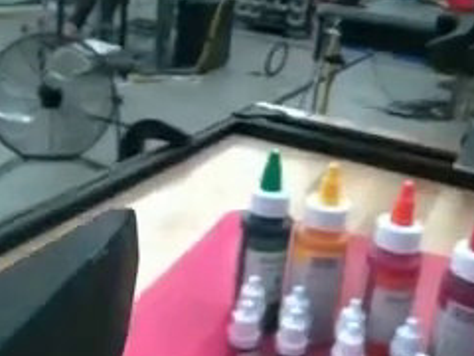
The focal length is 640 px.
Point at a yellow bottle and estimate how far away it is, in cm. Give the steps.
Pixel: (320, 240)
Edge pixels: (290, 249), (345, 256)
Size in pixels = √((345 - 290)² + (256 - 249)²) = 55 px
Actual size ≈ 3.7 cm
Depth = focal length · actual size / size in pixels = 640 · 3.7 / 55 = 43.1 cm
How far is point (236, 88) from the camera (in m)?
4.06
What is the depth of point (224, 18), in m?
4.43
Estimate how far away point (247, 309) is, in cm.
37.7
